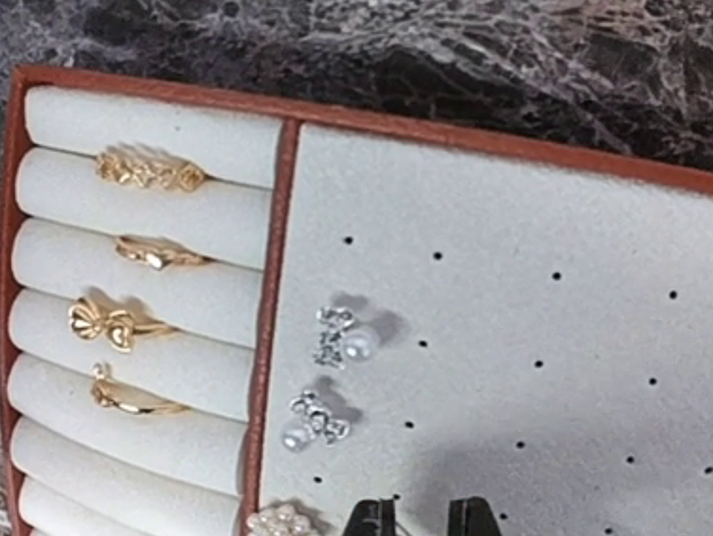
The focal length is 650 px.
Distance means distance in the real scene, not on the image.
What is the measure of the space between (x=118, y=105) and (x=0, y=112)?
0.06 m

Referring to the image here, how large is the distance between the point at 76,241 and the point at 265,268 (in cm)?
4.0

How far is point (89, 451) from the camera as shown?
125 millimetres

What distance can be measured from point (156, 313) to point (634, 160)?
3.36 inches

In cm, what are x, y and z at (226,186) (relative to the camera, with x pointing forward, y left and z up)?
(10.7, 2.2, 1.3)

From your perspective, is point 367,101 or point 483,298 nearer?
point 483,298

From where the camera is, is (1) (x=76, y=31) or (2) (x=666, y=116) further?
(1) (x=76, y=31)

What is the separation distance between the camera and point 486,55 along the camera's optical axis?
0.11m

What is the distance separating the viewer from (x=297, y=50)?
121 millimetres

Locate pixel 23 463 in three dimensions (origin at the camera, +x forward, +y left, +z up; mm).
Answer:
(129, 75, -45)

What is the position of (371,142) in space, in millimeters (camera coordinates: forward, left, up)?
(98, -2, 19)

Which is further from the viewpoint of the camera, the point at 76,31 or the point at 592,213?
the point at 76,31

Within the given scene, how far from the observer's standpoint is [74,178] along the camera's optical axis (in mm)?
115

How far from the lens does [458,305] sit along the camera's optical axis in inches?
3.93

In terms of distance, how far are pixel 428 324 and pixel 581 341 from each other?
24mm

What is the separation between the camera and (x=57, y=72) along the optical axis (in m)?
0.11

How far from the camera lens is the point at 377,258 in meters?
0.10

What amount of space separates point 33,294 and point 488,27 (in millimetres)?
104

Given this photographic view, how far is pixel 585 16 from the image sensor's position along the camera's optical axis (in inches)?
4.21

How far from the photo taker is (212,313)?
111mm
